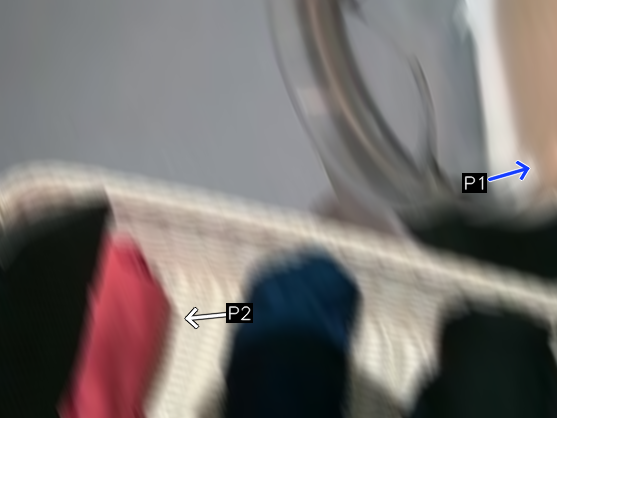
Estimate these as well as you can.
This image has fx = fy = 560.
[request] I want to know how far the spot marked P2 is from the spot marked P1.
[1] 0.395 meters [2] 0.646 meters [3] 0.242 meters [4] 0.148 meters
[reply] 3
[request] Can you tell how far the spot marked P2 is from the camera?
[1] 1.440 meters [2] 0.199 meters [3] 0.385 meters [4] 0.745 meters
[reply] 3
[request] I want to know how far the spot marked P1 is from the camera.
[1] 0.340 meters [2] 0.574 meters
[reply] 1
